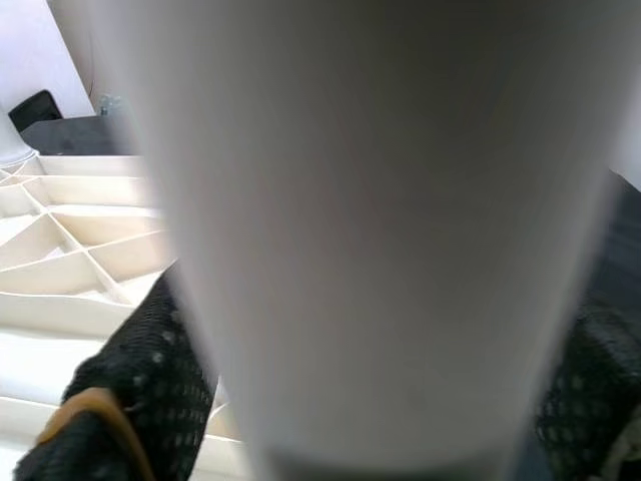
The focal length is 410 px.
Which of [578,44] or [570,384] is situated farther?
[570,384]

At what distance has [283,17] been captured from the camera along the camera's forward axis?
1.62 inches

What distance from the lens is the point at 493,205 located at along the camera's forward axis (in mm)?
50

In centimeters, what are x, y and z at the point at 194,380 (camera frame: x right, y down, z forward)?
(-2.0, 2.4, 6.7)

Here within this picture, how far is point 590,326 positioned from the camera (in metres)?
0.063

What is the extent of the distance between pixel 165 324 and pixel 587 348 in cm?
6.6

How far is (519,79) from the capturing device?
0.143 feet

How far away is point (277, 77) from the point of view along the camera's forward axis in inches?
1.75

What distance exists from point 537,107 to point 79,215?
1.212ft

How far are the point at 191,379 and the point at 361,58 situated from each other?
55 mm

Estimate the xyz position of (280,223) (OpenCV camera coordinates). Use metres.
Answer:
(-0.005, -0.002, 0.052)

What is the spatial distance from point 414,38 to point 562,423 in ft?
0.211

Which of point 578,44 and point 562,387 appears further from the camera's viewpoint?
point 562,387

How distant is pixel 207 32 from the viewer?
1.71 inches

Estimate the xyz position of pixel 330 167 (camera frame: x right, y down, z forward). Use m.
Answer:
(0.002, -0.008, 0.048)

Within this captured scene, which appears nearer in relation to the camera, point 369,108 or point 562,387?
point 369,108

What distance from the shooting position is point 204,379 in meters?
0.069

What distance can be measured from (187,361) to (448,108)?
53mm

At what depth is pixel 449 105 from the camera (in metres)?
0.045

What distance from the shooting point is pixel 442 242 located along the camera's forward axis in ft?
0.168

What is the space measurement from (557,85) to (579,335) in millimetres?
41
